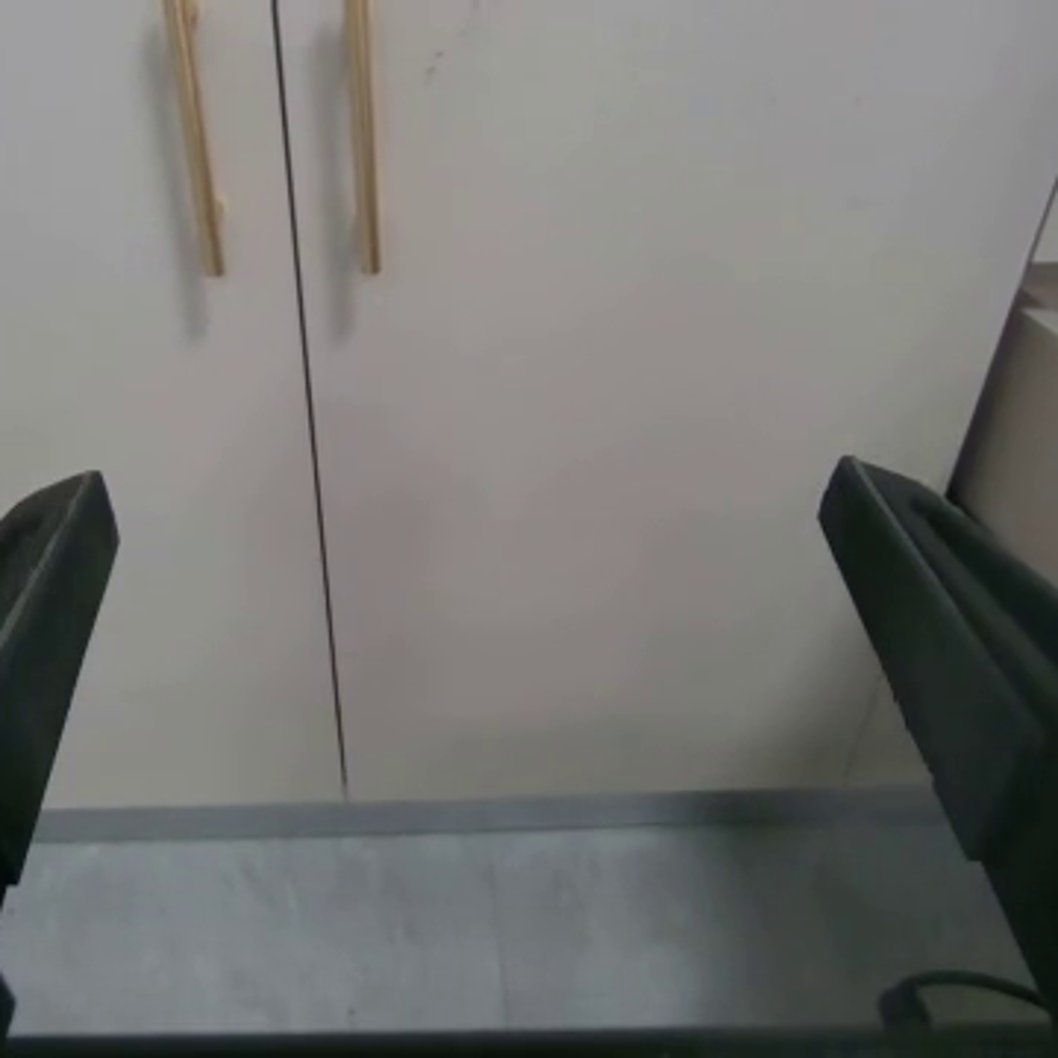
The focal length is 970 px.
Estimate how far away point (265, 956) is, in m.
0.835
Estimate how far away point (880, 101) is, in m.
0.480
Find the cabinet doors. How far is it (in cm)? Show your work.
Pixel: (645, 351)
Edges: (315, 398), (974, 398)
Apparent span = 974 - 315 = 659 px
Real span ≈ 39.9 cm
Distance from the camera = focal length × real span / apparent span = 970 × 39.9 / 659 = 58.7 cm
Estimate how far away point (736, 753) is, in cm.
77.6
